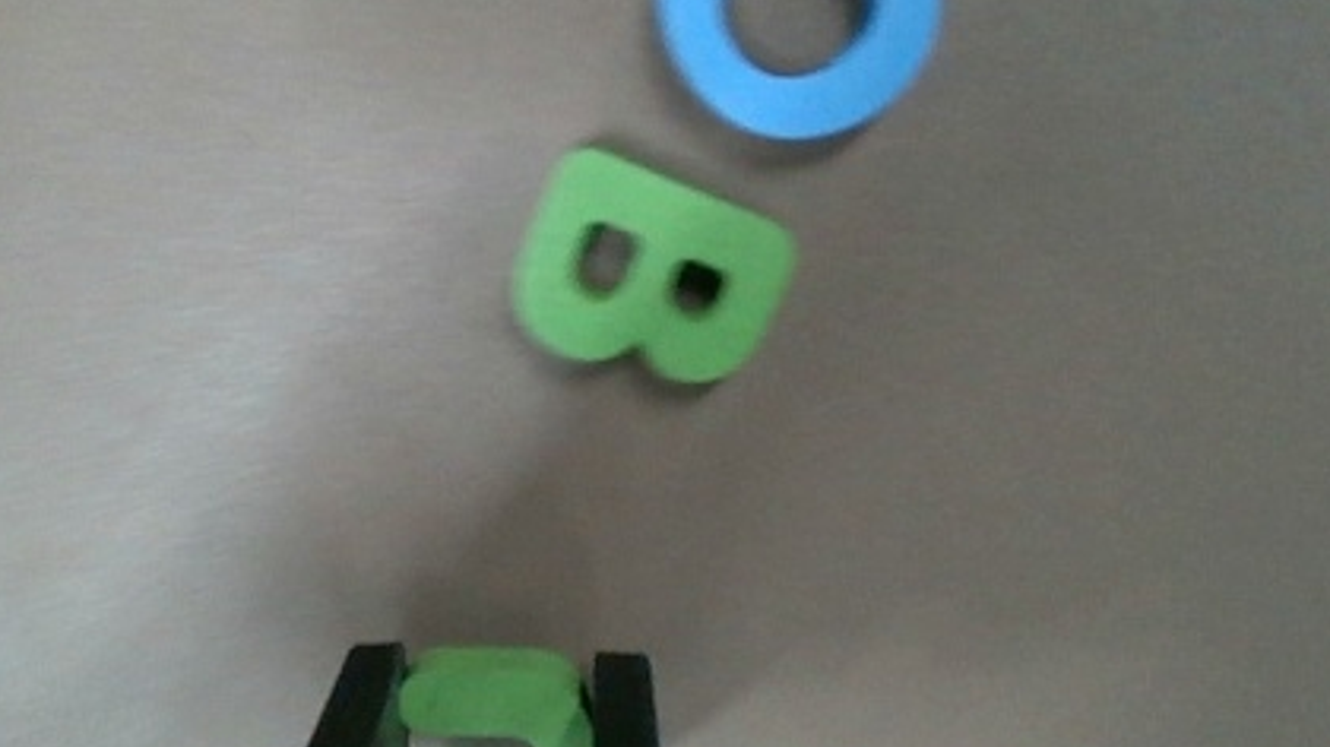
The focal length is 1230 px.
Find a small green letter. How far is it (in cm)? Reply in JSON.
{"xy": [701, 289], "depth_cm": 15.5}
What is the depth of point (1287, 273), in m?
0.155
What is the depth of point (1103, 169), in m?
0.154
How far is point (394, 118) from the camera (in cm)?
15.5
